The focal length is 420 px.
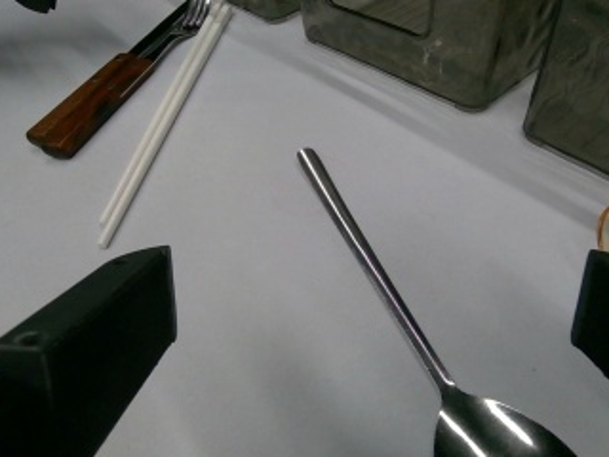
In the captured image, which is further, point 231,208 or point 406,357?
point 231,208

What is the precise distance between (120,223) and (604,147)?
0.721 feet

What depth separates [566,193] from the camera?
6.68 inches

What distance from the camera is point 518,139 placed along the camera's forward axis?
7.68 inches

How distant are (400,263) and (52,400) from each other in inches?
4.98

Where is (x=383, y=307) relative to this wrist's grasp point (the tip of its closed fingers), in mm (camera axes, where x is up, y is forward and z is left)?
(-23, 39, -13)

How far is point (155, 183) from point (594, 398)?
0.206m

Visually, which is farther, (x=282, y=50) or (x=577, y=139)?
(x=282, y=50)

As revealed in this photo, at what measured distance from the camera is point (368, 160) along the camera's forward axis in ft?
0.666

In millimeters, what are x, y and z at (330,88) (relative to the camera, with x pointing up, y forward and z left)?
(85, 250, -16)

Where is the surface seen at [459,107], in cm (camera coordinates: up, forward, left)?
(6.5, 21.8, -8.4)

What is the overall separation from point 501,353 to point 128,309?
0.378 ft

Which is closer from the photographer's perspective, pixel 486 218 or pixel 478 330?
pixel 478 330

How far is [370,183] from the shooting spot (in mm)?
192

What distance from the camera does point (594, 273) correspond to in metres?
0.076

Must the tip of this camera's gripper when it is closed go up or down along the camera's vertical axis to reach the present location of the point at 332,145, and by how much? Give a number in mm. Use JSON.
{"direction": "up", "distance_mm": 50}

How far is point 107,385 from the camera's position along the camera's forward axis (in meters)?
0.069

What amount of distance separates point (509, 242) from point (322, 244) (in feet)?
0.246

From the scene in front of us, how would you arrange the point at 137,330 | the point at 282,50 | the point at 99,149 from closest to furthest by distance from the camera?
the point at 137,330 < the point at 99,149 < the point at 282,50

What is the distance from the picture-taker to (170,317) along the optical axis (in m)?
0.090

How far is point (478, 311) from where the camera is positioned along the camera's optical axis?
0.143 meters

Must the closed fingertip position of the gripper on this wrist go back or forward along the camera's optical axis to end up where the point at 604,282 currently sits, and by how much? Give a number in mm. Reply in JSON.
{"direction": "back", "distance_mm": 37}

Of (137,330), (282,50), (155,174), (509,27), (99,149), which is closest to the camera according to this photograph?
(137,330)

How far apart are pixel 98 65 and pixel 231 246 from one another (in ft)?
0.747

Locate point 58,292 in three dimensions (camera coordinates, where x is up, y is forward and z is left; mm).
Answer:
(-27, 181, 104)

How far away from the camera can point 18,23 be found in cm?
40.4

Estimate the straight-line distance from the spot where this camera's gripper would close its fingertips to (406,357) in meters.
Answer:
0.049
